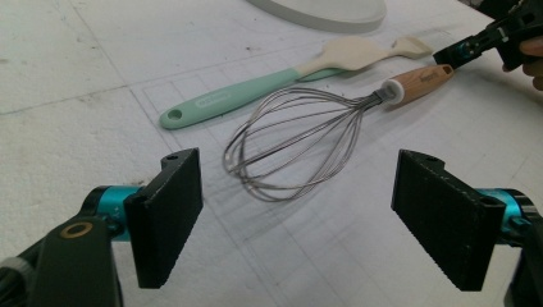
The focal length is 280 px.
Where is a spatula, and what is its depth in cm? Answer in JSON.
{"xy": [351, 53], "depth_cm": 24.2}
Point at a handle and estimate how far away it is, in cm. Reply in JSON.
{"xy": [231, 97], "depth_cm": 17.8}
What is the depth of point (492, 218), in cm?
6.4
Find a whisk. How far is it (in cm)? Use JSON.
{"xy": [288, 150], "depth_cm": 17.2}
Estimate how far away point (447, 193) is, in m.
0.07
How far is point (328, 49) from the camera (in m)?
0.24
